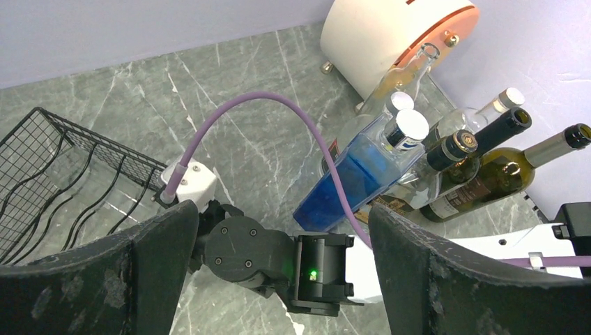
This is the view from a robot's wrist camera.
- Were both items moved onto the same ray from the camera without changing their distances, which would be the occluder, the blue bottle @ [385, 149] or the dark green wine bottle @ [505, 174]?
- the blue bottle
- Which way in the image would the dark green wine bottle @ [505, 174] need to slide to cover the blue bottle @ [385, 149], left or right?
- left
- Moving straight at a fixed speed, which of the dark green wine bottle @ [505, 174] or the blue bottle @ [385, 149] would take the camera fewer seconds to touch?
- the blue bottle
- To move the dark green wine bottle @ [505, 174] to the centre of the picture, should it be slid right or left?
- left
